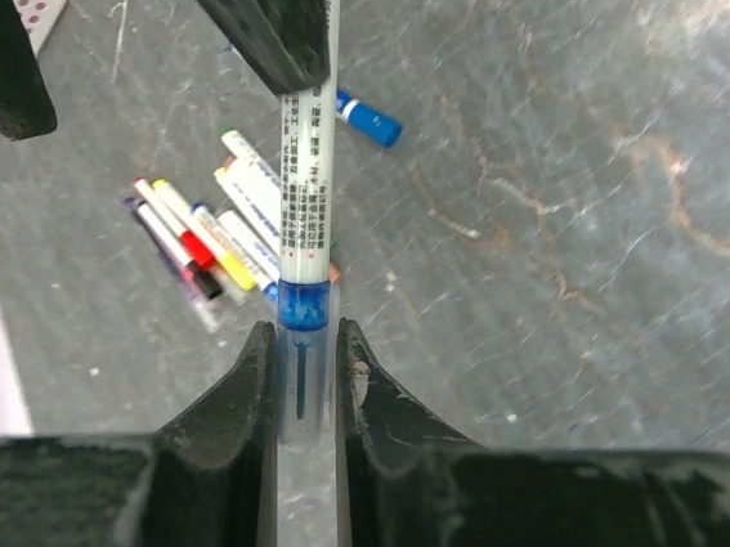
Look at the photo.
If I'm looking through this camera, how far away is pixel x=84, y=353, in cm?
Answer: I'd estimate 53.1 centimeters.
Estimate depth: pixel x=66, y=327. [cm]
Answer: Roughly 54.0 centimeters.
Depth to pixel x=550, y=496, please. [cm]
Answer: 3.4 centimeters from the camera.
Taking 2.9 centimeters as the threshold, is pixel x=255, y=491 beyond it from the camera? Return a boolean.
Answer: true
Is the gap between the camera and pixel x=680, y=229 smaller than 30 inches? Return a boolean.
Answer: true
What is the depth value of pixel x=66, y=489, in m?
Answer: I'd estimate 0.032 meters.
